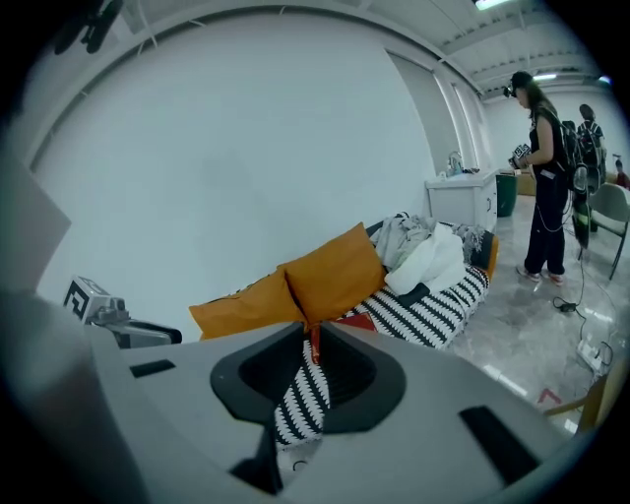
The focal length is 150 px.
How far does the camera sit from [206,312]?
572 mm

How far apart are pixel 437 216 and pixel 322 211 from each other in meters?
1.122

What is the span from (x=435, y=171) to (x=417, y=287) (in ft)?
4.259

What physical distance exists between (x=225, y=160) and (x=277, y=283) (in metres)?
0.660

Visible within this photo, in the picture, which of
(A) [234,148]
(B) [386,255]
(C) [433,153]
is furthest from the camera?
(C) [433,153]

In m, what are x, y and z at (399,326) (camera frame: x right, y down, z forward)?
(0.353, 0.319, 0.538)

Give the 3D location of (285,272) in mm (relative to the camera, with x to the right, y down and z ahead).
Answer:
(-140, 101, 692)

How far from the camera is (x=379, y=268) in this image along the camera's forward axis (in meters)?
0.782

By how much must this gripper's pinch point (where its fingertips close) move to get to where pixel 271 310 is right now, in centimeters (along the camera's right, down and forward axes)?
(-18.4, 20.6, 49.5)

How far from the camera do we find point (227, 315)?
57.1cm

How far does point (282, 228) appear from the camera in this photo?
0.774 meters

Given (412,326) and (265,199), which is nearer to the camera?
(412,326)

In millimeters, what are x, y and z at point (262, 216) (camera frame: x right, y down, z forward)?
(-273, -180, 729)

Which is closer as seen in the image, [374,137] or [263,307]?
[263,307]

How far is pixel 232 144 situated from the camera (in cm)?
59.8

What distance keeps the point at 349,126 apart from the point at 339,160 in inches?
10.89

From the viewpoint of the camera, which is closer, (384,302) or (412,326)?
(412,326)

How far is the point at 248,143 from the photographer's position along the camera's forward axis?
0.623 metres

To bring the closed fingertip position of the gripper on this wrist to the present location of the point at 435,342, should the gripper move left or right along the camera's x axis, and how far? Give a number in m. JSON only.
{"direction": "right", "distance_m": 0.466}

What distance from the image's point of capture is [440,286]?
571 millimetres

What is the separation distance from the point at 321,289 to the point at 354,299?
0.637 feet

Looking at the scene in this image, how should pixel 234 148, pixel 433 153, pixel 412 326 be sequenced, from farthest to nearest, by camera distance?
pixel 433 153 → pixel 234 148 → pixel 412 326

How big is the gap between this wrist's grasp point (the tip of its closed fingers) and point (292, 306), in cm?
59.4

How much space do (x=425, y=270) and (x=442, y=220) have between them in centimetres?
87.7

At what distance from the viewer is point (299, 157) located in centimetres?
72.6

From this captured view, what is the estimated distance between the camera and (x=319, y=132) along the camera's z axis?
728 millimetres

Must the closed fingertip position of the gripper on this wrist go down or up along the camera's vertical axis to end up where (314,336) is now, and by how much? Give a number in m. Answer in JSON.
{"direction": "down", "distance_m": 0.314}
